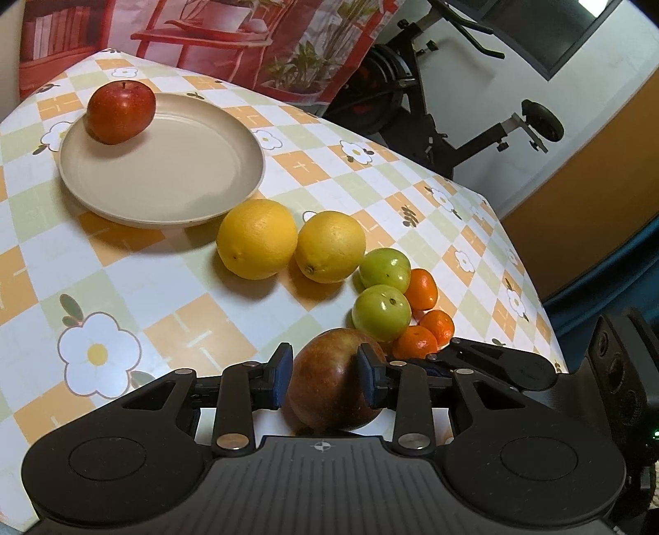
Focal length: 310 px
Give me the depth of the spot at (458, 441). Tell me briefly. The depth is 5.7 centimetres.
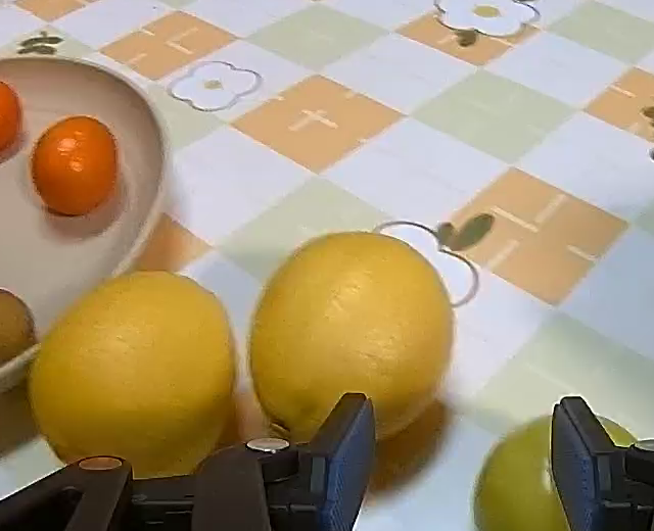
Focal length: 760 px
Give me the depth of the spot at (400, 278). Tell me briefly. The depth is 20.2 centimetres.
